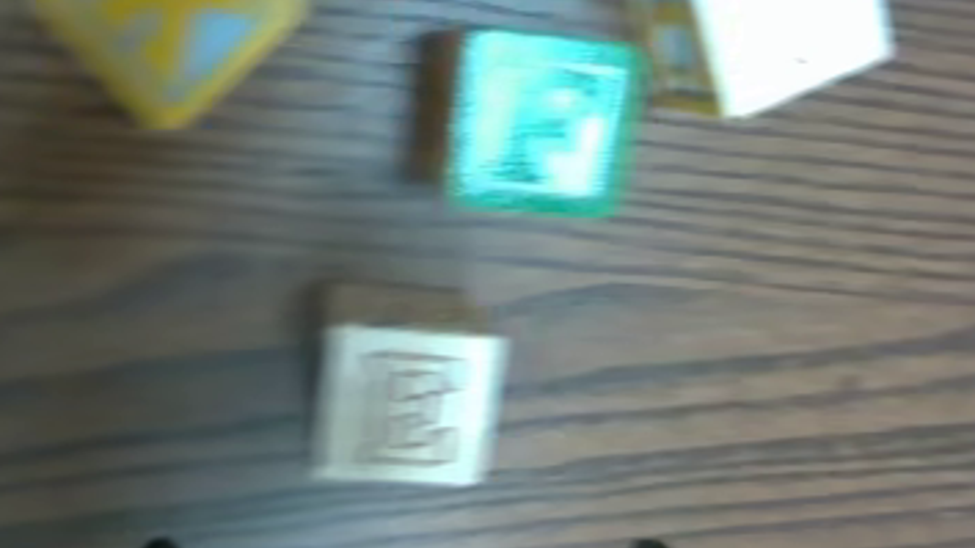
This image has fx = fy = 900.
Which direction, left or right, in the image should the green-print cube seen at (543, 89) be carried to place it onto the yellow-topped cube seen at (172, 6)? Return JSON. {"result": "left"}
Would turning the camera left swing it toward or away from the yellow-topped cube seen at (172, 6)? Return JSON. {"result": "toward"}
Treating the image as a 2D array with row 0 at the bottom, is the yellow-topped cube seen at (172, 6) in a lower-numbered row than the green-print cube seen at (543, 89)? Return JSON. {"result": "no"}
